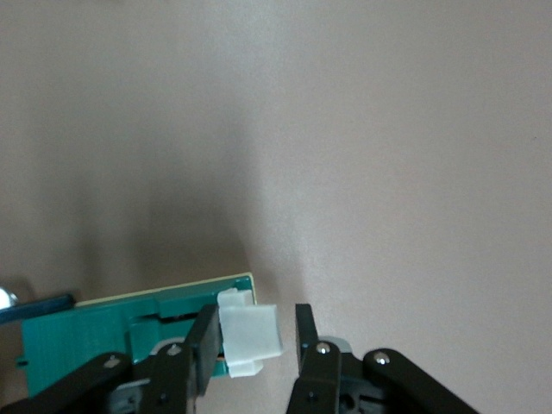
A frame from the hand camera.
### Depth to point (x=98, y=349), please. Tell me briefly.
Point (x=98, y=349) sits about 0.171 metres away.

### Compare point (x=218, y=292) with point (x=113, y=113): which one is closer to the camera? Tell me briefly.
Closer: point (x=218, y=292)

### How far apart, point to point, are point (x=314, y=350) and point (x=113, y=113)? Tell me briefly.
I'd say 0.186 metres.

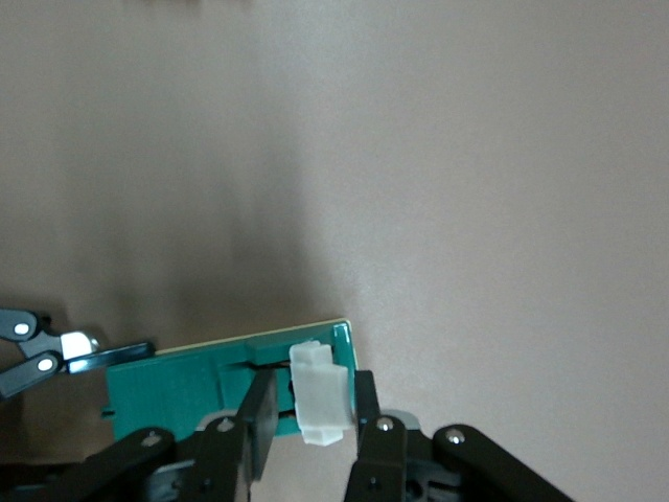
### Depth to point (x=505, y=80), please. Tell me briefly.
Point (x=505, y=80) sits about 0.248 metres away.

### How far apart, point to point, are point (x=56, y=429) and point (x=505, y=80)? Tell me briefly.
I'd say 0.324 metres.

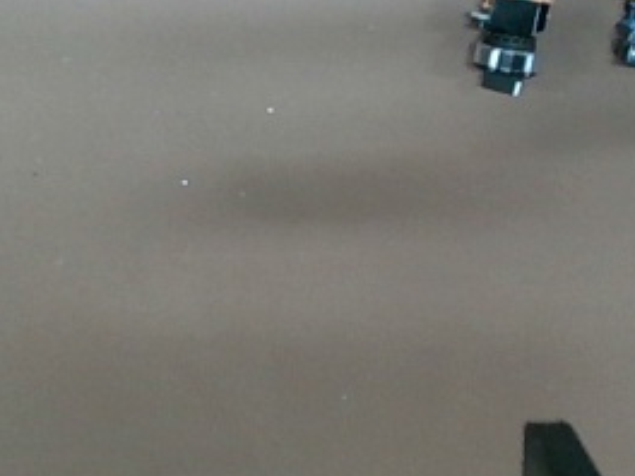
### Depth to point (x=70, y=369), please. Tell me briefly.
Point (x=70, y=369) sits about 0.602 metres away.

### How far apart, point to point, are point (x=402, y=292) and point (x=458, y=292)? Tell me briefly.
I'd say 0.033 metres.

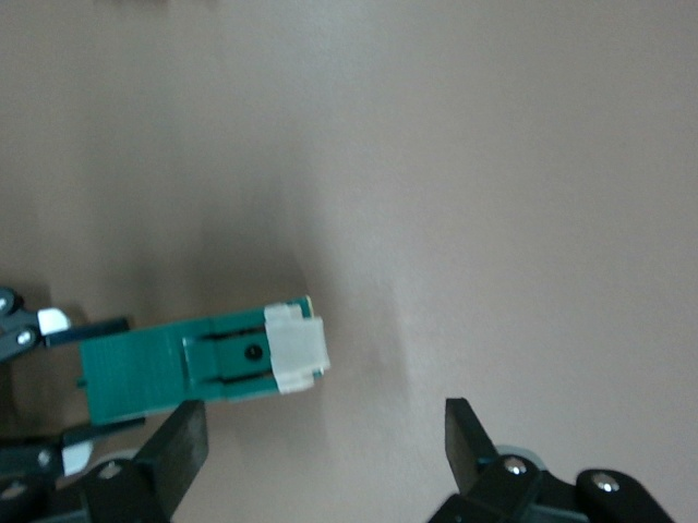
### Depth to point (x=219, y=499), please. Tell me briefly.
Point (x=219, y=499) sits about 0.243 metres away.

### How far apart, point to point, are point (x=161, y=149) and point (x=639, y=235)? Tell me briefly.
I'd say 0.307 metres.

